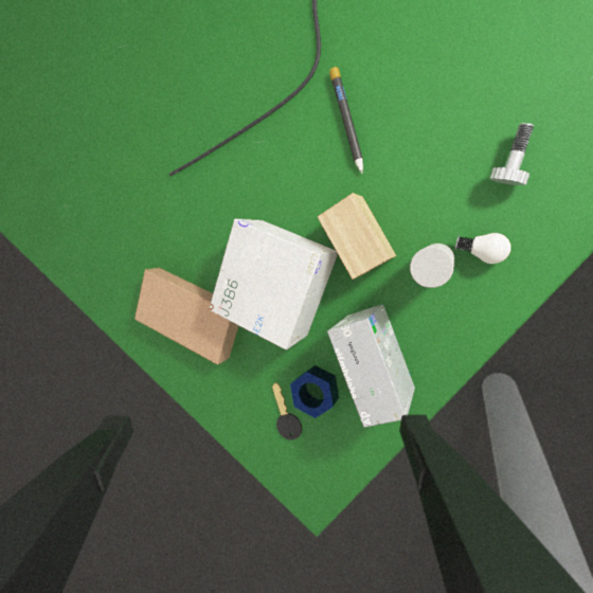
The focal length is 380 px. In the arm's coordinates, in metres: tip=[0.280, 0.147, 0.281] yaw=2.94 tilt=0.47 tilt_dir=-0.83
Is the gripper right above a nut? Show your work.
Nut: at (307, 398)
Where the gripper would land: (388, 300)
Offset right in the image: about -0.072 m
Offset up in the image: about -0.098 m
Image right, in the arm's axes = (cos(yaw), sin(yaw)) = (cos(2.94), sin(2.94)) = (-0.980, 0.200)
Image up, in the arm's axes = (-sin(yaw), cos(yaw)) = (-0.200, -0.980)
Move = offset right * image right + offset up * image up = -0.072 * (-0.980, 0.200) + (-0.098) * (-0.200, -0.980) = (0.090, 0.082) m
New position = tip + move = (0.280, 0.147) + (0.090, 0.082) = (0.370, 0.229) m
Length of the move = sqrt(0.090^2 + 0.082^2) = 0.122 m
Lined up (within 0.02 m)? 0.122 >= 0.02, so no
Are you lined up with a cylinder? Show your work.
Cylinder: at (432, 265)
Where the gripper would land: (388, 300)
Offset right in the image: about 0.037 m
Offset up in the image: about 0.037 m
Image right, in the arm's axes = (cos(yaw), sin(yaw)) = (cos(2.94), sin(2.94)) = (-0.980, 0.200)
Image up, in the arm's axes = (-sin(yaw), cos(yaw)) = (-0.200, -0.980)
Move = offset right * image right + offset up * image up = 0.037 * (-0.980, 0.200) + 0.037 * (-0.200, -0.980) = (-0.044, -0.029) m
New position = tip + move = (0.280, 0.147) + (-0.044, -0.029) = (0.236, 0.118) m
Length of the move = sqrt((-0.044)^2 + (-0.029)^2) = 0.053 m
Lined up (within 0.02 m)? 0.053 >= 0.02, so no
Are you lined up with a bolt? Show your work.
Bolt: at (515, 159)
Where the gripper would land: (388, 300)
Offset right in the image: about 0.084 m
Offset up in the image: about 0.107 m
Image right, in the arm's axes = (cos(yaw), sin(yaw)) = (cos(2.94), sin(2.94)) = (-0.980, 0.200)
Image up, in the arm's axes = (-sin(yaw), cos(yaw)) = (-0.200, -0.980)
Move = offset right * image right + offset up * image up = 0.084 * (-0.980, 0.200) + 0.107 * (-0.200, -0.980) = (-0.104, -0.088) m
New position = tip + move = (0.280, 0.147) + (-0.104, -0.088) = (0.176, 0.059) m
Length of the move = sqrt((-0.104)^2 + (-0.088)^2) = 0.136 m
Lined up (within 0.02 m)? 0.136 >= 0.02, so no
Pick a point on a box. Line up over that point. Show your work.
Box: at (373, 365)
Where the gripper would land: (388, 300)
Offset right in the image: about 0.000 m
Offset up in the image: about -0.038 m
Image right, in the arm's axes = (cos(yaw), sin(yaw)) = (cos(2.94), sin(2.94)) = (-0.980, 0.200)
Image up, in the arm's axes = (-sin(yaw), cos(yaw)) = (-0.200, -0.980)
Move = offset right * image right + offset up * image up = 0.000 * (-0.980, 0.200) + (-0.038) * (-0.200, -0.980) = (0.008, 0.037) m
New position = tip + move = (0.280, 0.147) + (0.008, 0.037) = (0.288, 0.184) m
Length of the move = sqrt(0.008^2 + 0.037^2) = 0.038 m
Lined up to begin with (within 0.02 m)? 0.038 >= 0.02, so no
